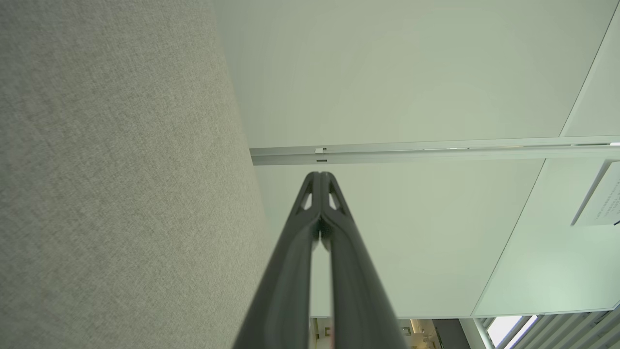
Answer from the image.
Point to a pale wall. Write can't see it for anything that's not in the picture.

(411, 72)

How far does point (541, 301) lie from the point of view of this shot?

about 110.1cm

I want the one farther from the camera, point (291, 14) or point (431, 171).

point (431, 171)

